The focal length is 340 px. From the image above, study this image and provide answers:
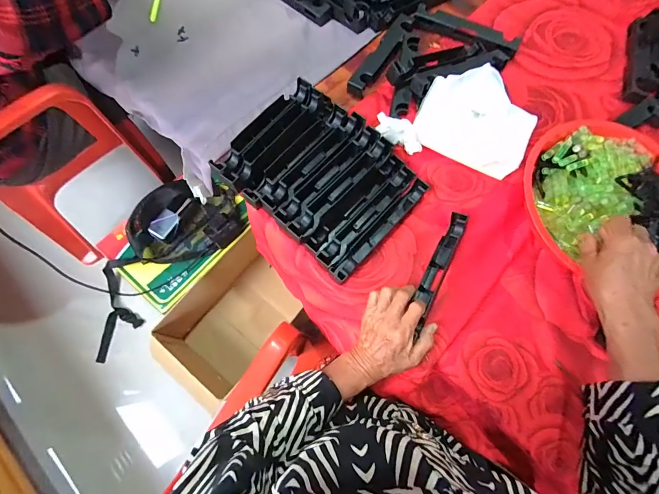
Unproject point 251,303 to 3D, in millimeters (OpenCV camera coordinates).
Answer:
(-224, 162, 976)

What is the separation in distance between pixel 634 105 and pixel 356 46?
50.1cm

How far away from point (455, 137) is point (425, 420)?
410mm

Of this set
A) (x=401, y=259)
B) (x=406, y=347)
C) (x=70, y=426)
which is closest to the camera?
(x=406, y=347)

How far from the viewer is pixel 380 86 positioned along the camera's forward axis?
596 millimetres

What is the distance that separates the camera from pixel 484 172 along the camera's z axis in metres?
0.531

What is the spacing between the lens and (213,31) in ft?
2.057

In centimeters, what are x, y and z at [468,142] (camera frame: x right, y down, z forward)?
(20.9, -15.8, 51.3)

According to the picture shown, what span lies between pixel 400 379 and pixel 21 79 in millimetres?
849

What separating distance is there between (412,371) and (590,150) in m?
0.413

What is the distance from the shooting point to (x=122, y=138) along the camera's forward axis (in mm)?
762

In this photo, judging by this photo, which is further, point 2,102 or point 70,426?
point 70,426

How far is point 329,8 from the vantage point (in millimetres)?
626

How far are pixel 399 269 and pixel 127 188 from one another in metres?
0.953

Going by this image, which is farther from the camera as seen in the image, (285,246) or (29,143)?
(29,143)

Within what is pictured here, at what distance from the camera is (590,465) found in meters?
0.368

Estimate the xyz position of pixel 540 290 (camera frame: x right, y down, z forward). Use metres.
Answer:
(0.302, 0.063, 0.486)

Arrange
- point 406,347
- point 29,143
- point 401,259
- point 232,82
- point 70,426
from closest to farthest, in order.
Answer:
point 406,347, point 401,259, point 232,82, point 29,143, point 70,426

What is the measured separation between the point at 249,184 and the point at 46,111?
493 millimetres

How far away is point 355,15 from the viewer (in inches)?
24.06

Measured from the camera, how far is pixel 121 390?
0.977 meters

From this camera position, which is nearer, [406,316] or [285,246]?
[406,316]

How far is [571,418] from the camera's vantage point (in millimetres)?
444
